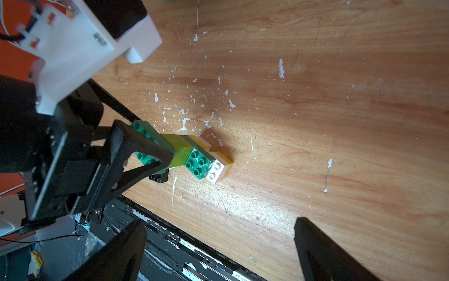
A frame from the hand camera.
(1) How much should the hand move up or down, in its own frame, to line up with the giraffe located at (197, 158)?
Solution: You'd move 3.8 cm down.
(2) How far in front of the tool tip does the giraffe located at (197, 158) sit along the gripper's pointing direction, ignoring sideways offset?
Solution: Around 12.6 cm to go.
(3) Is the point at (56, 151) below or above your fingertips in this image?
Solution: In the image, the point at (56, 151) is above the fingertips.
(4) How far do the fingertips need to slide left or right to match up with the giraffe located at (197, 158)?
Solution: 3.4 cm to the left, roughly.
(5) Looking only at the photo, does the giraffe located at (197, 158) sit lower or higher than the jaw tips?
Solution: In the photo, the giraffe located at (197, 158) appears higher than the jaw tips.
